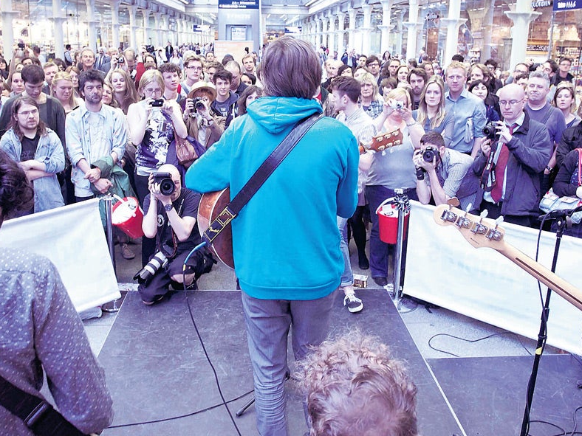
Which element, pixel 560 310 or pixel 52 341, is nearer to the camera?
pixel 52 341

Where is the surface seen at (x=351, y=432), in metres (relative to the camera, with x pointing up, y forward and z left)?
(-0.44, 1.14, -0.12)

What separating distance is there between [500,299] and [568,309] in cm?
43

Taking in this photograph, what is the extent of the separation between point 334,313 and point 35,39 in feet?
55.3

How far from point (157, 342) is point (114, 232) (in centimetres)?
213

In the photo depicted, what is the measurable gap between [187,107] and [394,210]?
1.85 meters

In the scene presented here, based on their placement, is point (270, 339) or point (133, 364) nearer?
point (270, 339)

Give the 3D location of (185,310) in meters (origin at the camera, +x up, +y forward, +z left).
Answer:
(-0.70, 4.28, 0.81)

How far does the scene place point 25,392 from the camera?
1.34m

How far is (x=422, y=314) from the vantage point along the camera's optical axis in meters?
4.31

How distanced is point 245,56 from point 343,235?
693cm

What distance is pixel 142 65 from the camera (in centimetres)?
1093

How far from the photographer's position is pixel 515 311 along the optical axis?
388 centimetres

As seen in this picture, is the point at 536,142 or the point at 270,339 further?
the point at 536,142

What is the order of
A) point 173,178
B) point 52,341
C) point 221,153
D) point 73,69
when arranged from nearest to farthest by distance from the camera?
point 52,341 < point 221,153 < point 173,178 < point 73,69

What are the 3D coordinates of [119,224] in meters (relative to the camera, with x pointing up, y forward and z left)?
(-0.05, 4.35, 1.33)

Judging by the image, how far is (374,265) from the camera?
4.91 meters

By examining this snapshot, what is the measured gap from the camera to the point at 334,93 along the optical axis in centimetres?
417

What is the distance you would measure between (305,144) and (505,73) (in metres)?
12.6

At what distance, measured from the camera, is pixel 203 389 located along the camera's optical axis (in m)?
3.25

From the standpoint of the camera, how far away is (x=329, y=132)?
2094 millimetres

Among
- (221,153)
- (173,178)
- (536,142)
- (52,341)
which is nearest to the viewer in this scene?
(52,341)

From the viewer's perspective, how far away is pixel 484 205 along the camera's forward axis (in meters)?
4.54
